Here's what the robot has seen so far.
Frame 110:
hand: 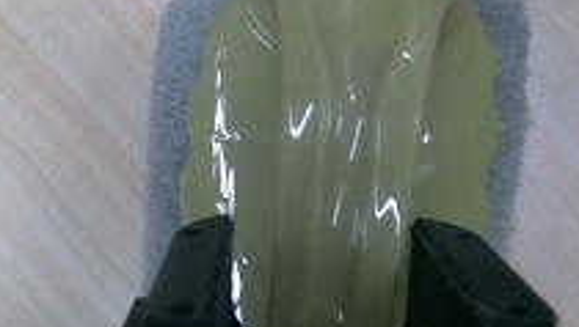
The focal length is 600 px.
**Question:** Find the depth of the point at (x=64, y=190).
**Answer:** 152 millimeters.

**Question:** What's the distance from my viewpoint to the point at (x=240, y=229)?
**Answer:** 99 millimeters.

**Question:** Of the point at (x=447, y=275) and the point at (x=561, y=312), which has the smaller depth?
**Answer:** The point at (x=447, y=275).

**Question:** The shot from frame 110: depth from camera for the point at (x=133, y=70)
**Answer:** 151 millimeters.

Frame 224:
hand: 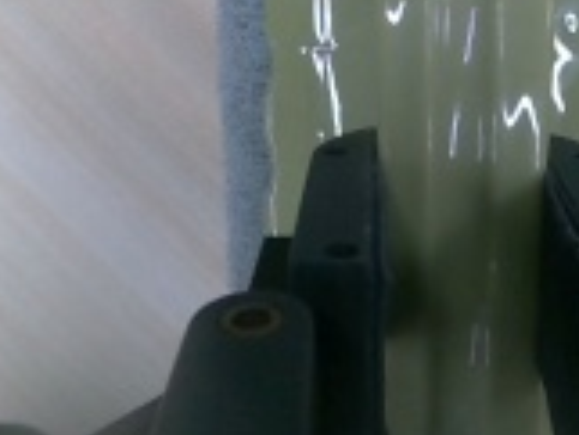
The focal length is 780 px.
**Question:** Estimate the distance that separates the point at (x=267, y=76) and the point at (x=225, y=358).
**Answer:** 58 millimeters.

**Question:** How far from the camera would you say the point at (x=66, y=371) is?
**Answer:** 266 millimeters.

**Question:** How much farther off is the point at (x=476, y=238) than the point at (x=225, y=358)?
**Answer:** 24 millimeters.

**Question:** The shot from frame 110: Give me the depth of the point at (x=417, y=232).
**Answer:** 96 millimeters.

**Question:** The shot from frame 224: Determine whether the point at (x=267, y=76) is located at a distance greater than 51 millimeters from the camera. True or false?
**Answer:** True.

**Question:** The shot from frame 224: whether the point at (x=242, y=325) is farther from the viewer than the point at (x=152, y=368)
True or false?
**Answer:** False.

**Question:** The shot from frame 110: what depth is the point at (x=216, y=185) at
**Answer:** 103 millimeters.

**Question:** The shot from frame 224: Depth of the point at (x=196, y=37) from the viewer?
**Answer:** 232 millimeters.

